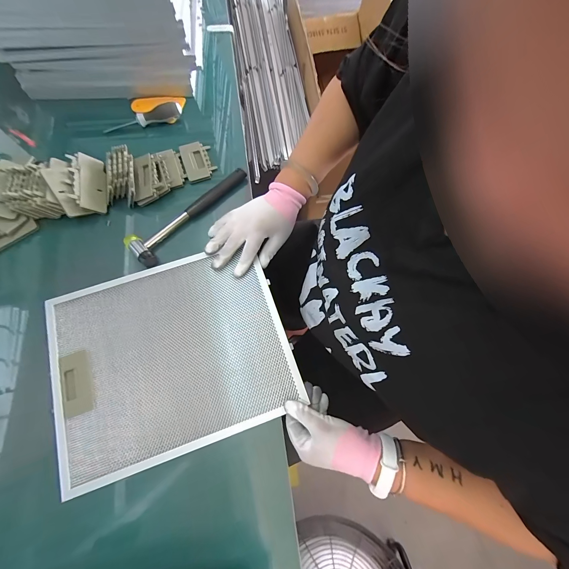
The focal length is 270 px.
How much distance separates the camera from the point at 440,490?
31.4 centimetres

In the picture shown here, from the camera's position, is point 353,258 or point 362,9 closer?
point 353,258

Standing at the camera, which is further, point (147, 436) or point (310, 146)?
point (310, 146)

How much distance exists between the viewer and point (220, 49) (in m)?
0.67

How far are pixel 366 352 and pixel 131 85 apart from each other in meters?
0.67

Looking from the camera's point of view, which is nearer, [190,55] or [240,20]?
[190,55]

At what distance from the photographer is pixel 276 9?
86.5 cm

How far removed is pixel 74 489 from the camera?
34.3 cm

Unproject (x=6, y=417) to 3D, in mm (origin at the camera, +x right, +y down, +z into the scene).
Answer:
(-863, 412, 838)

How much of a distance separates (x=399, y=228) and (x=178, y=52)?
535 millimetres

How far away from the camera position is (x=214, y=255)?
1.487ft

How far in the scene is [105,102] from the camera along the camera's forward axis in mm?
573

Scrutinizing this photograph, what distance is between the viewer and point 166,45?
478 mm

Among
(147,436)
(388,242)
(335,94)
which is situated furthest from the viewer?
(335,94)

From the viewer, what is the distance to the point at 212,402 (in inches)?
15.41

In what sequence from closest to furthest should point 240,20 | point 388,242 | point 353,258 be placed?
1. point 388,242
2. point 353,258
3. point 240,20

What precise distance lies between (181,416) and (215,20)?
1414mm

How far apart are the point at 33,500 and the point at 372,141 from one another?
3.993 ft

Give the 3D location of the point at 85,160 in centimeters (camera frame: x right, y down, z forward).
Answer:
(-35.5, -22.1, 48.2)

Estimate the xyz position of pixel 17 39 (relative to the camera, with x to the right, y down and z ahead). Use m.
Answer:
(-0.454, -0.416, 0.458)

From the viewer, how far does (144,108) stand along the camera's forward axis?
0.56m

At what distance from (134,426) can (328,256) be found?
0.35m

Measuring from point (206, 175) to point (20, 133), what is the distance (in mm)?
1277
